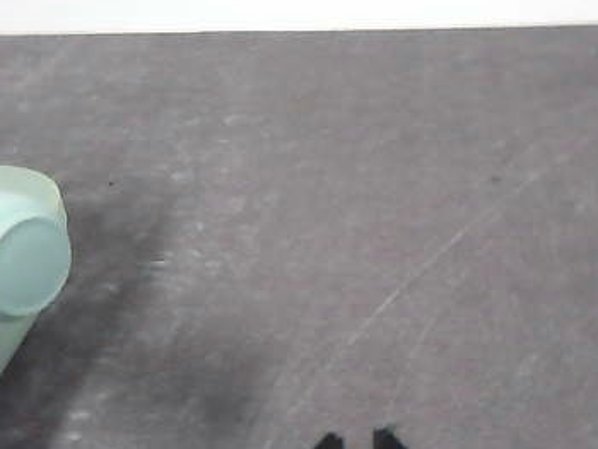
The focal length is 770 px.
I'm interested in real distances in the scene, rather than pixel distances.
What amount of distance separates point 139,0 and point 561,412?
557 mm

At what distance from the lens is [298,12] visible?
696 millimetres

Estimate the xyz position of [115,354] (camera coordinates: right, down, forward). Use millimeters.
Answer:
(-77, 55, 326)

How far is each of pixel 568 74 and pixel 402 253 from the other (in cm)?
28.3

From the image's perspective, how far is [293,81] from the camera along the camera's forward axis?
23.45 inches

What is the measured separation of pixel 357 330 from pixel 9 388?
0.142 metres

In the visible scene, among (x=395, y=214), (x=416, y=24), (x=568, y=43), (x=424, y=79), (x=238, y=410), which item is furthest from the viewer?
(x=416, y=24)

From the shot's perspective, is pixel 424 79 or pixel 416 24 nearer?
pixel 424 79

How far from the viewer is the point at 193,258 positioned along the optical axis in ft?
1.268

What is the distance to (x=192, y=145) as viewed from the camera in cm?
50.2

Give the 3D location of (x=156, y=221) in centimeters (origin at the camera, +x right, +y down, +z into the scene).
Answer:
(-7.6, -0.2, 42.1)

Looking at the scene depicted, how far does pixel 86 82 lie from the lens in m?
0.608

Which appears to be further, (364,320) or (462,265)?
(462,265)

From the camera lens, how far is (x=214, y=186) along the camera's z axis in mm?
451

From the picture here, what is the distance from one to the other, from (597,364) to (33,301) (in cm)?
21.7

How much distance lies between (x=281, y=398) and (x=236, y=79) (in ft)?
1.165

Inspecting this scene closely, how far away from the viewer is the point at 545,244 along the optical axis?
378mm

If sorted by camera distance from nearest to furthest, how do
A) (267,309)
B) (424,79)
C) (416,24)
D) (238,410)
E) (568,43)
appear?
(238,410)
(267,309)
(424,79)
(568,43)
(416,24)

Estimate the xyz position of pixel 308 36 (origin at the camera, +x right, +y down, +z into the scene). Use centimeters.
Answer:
(0.9, -16.4, 68.8)

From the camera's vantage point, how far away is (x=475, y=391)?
0.957 ft

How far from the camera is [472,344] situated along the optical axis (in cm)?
31.6

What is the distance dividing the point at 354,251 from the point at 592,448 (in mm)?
157

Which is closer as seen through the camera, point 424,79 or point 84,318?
point 84,318
